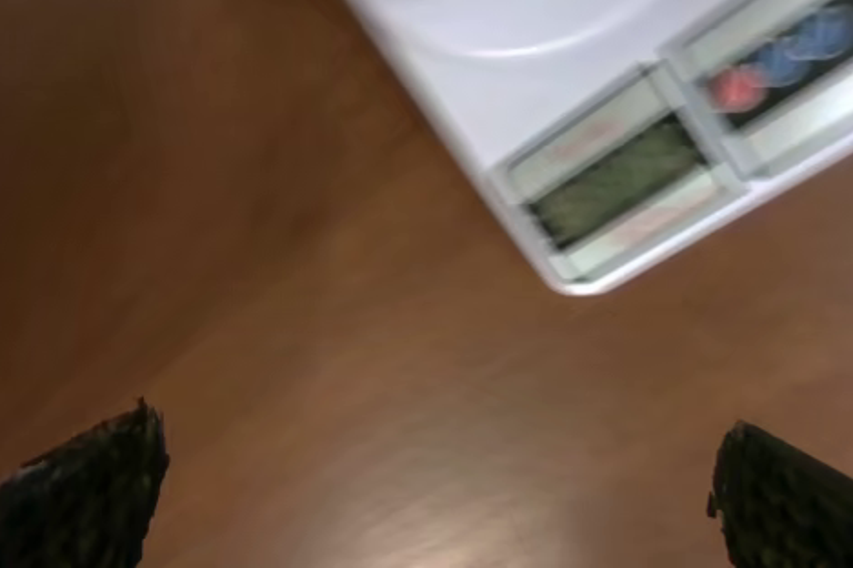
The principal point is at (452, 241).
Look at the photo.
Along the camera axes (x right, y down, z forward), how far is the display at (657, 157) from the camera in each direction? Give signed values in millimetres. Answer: (74, -30, 209)
